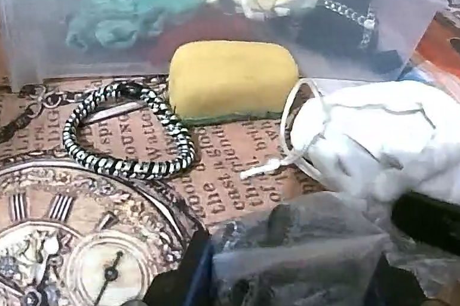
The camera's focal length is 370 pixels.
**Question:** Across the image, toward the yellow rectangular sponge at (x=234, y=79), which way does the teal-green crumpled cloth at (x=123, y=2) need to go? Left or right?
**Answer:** right

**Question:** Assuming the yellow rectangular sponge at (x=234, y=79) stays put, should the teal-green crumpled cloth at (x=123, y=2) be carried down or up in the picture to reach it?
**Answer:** down

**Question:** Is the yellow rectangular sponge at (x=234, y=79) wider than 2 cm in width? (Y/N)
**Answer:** Y

